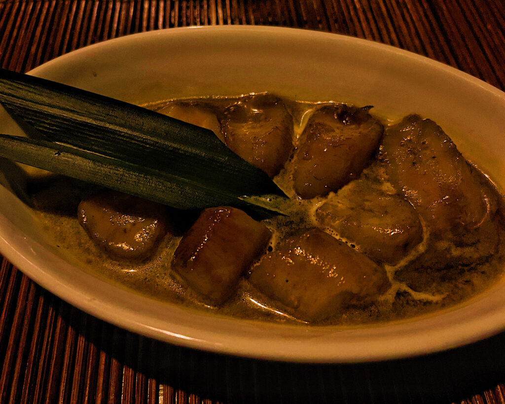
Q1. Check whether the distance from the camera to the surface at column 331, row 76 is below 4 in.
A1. no

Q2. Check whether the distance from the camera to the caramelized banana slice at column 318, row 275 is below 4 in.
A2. no

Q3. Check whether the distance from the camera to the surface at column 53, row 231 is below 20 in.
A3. yes

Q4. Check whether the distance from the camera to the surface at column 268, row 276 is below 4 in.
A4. no

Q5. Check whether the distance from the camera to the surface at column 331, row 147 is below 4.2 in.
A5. no

